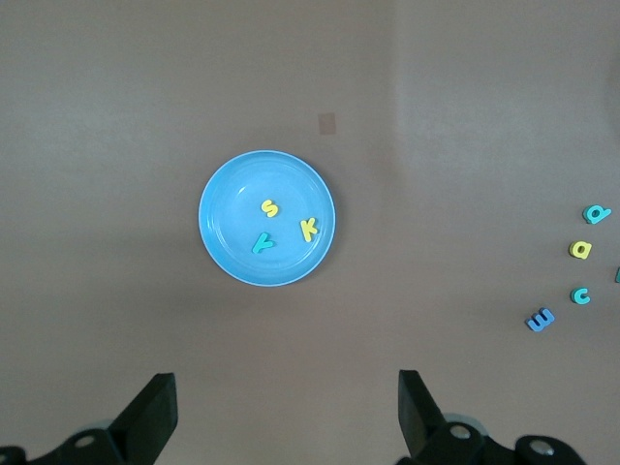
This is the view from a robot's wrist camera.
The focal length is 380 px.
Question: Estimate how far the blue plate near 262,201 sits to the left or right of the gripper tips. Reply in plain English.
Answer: The sideways correction needed to align the end effector with the blue plate near 262,201 is 2.6 in left.

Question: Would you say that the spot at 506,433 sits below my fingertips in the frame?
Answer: Yes.

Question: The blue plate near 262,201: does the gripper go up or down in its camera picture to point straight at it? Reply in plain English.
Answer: To point straight at the blue plate near 262,201, the robot's hand shifts in its camera picture up.

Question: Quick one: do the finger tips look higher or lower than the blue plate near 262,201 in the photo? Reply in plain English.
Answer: In the photo, the finger tips appear lower than the blue plate near 262,201.

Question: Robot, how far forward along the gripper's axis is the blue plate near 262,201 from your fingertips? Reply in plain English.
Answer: Along the tool axis, the blue plate near 262,201 sits beyond the tool tip by 15.8 in.

